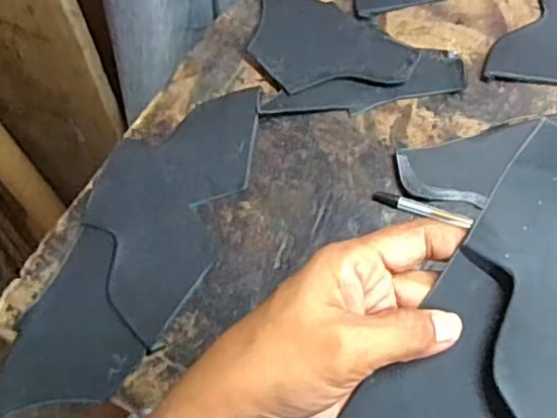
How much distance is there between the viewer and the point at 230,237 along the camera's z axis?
1.365 feet

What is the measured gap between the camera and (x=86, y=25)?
2.101 feet

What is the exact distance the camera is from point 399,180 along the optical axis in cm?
41.1

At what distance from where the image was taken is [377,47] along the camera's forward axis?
0.452 metres

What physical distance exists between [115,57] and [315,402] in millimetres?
532

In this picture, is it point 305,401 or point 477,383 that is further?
point 477,383

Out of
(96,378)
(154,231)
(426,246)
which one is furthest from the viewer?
(154,231)

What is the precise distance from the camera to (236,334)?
0.818ft

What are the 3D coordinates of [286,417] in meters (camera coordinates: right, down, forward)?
(0.004, 0.080, 0.239)

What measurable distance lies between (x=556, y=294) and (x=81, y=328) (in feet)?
0.906

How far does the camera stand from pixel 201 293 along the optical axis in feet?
1.322

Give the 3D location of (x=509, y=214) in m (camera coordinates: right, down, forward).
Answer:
(0.099, 0.002, 0.251)

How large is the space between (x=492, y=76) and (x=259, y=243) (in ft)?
0.692

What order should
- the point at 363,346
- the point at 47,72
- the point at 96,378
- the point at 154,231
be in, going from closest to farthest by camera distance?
the point at 363,346 < the point at 96,378 < the point at 154,231 < the point at 47,72

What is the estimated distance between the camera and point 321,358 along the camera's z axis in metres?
0.231

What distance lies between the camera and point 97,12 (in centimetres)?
64.2

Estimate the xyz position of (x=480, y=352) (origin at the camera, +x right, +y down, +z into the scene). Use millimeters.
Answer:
(90, 63, 260)

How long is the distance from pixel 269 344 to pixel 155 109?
0.869ft

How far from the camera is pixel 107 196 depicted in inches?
17.10

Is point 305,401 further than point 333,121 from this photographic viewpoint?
No

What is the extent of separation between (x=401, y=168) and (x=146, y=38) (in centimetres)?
32.6

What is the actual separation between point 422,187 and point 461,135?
57 mm

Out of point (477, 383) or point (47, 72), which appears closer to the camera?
point (477, 383)
